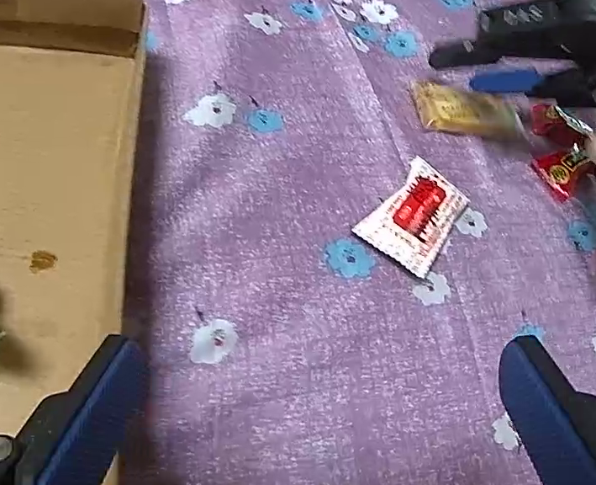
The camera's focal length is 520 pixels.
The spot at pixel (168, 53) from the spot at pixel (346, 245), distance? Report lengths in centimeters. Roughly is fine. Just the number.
15

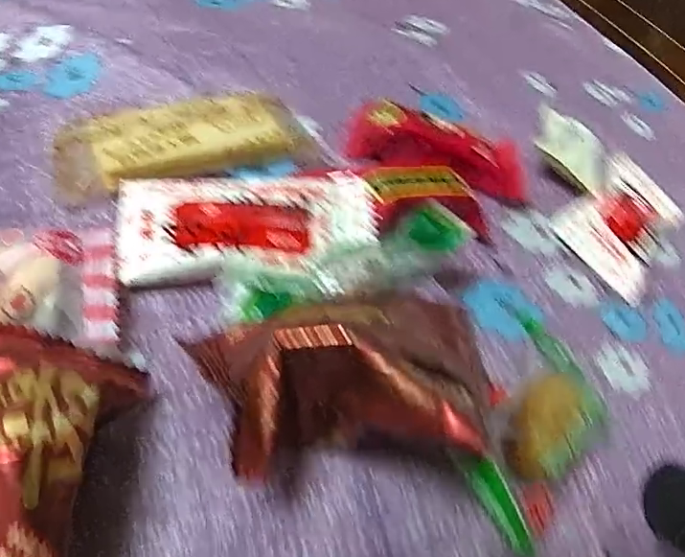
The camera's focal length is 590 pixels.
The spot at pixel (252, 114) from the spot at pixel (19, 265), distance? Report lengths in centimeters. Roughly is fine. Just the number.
10

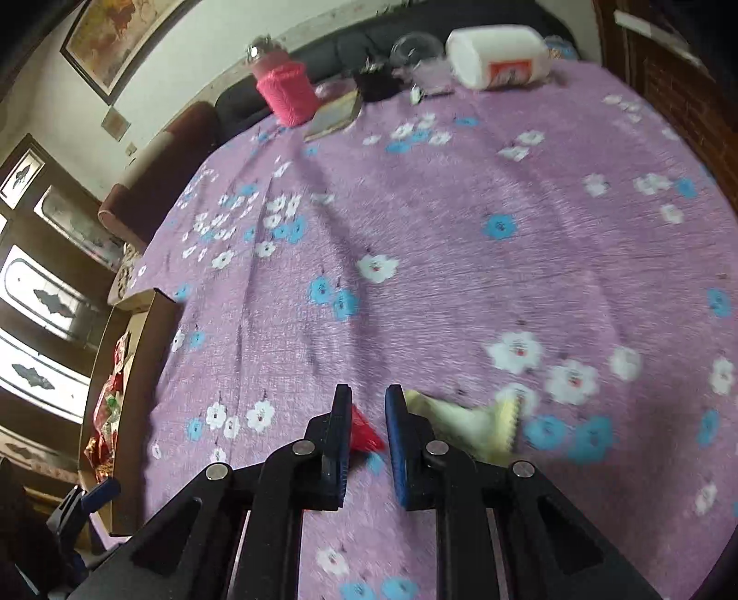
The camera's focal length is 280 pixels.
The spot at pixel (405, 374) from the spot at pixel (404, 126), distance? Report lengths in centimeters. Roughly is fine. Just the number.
26

